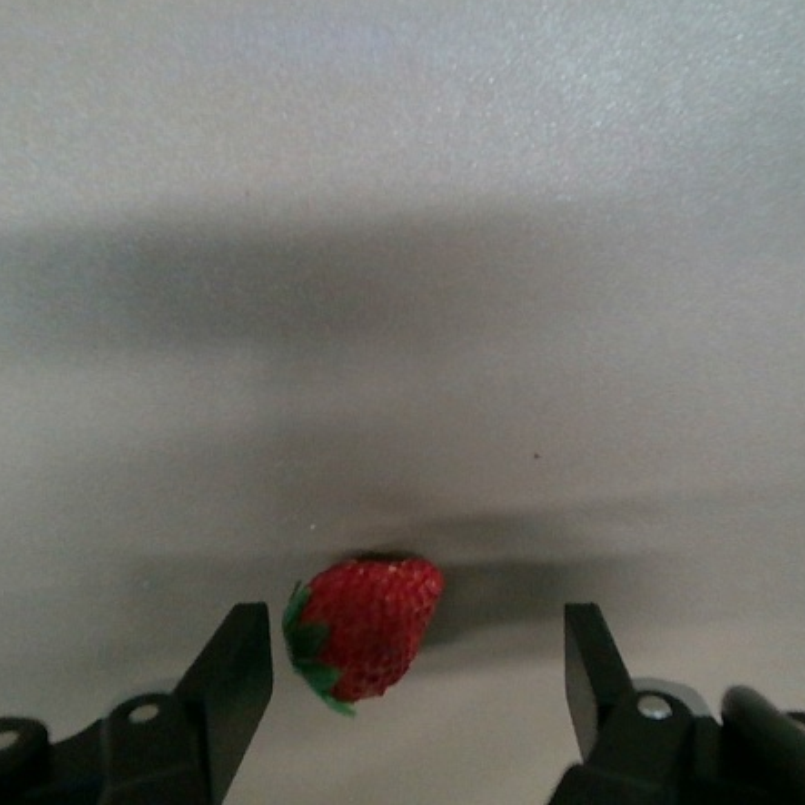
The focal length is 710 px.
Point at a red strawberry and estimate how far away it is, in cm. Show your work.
Location: (357, 622)
Endpoints: (324, 697), (380, 559)
Span in the image = sqrt((380 - 324)^2 + (697 - 559)^2) = 149 px
Real span: about 3.1 cm
Distance from the camera = focal length * real span / span in the image = 710 * 3.1 / 149 = 14.8 cm
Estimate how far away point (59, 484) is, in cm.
15.8
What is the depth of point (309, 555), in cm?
16.4
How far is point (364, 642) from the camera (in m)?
0.147
